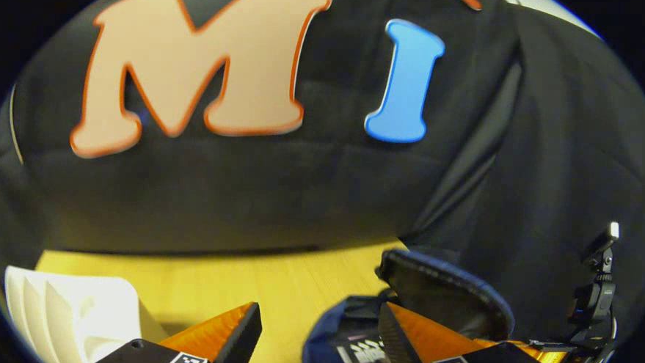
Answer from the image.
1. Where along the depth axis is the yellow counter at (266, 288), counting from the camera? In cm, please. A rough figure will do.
About 46 centimetres.
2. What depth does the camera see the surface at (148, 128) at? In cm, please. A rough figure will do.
About 24 centimetres.
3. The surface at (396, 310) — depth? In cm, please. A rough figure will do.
About 12 centimetres.
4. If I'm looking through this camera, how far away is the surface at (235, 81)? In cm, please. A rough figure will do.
About 26 centimetres.
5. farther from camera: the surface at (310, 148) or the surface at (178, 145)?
The surface at (310, 148).
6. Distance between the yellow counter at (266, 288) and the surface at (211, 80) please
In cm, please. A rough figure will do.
About 47 centimetres.
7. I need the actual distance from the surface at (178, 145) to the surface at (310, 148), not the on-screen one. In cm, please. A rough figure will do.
About 19 centimetres.
